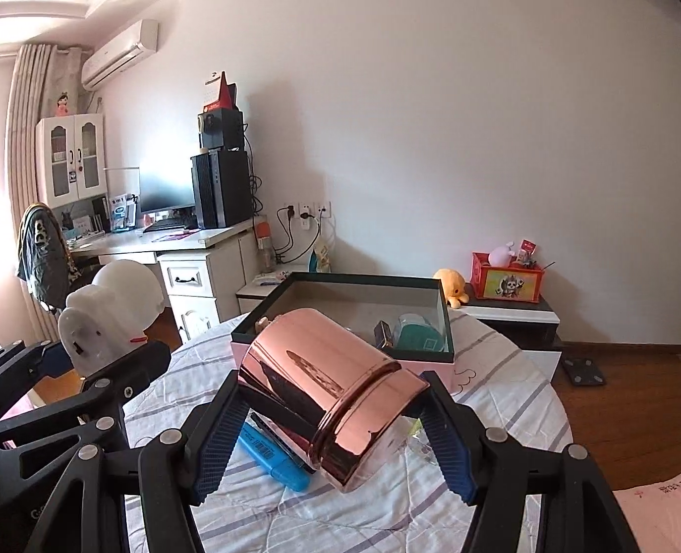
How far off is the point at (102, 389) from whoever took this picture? 8.1 centimeters.
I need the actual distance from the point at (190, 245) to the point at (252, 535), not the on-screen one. 116.4 centimeters.
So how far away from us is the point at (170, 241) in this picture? 120.0 centimeters.
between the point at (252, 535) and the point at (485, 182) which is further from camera The point at (485, 182).
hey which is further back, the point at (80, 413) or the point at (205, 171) The point at (205, 171).
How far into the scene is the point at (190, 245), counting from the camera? 113.8 centimeters.
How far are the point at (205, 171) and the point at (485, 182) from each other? 128.7 centimeters.
